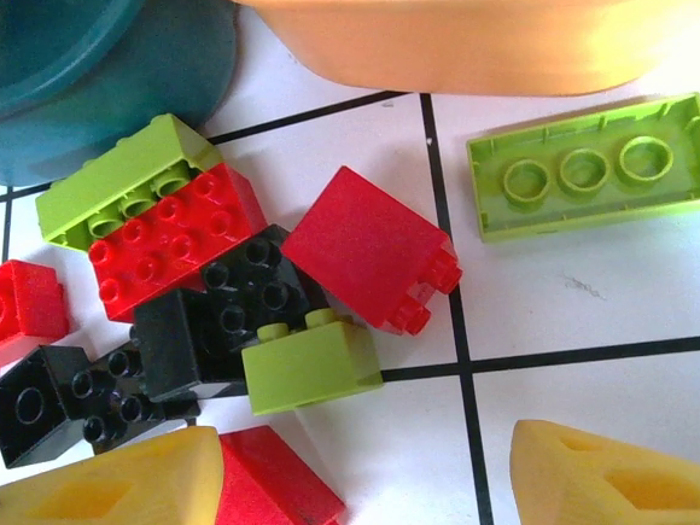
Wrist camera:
Between the spot at pixel (458, 11) and the red brick at (275, 493), the one that comes first in depth is the spot at pixel (458, 11).
The spot at pixel (19, 243) is more remote from the camera than the spot at pixel (400, 206) by 8.7 cm.
Between the spot at pixel (693, 178) and the spot at pixel (36, 291), the nearer to the camera turns out to be the spot at pixel (693, 178).
The estimated depth of the spot at pixel (34, 175) from the camera is 20.0 cm.
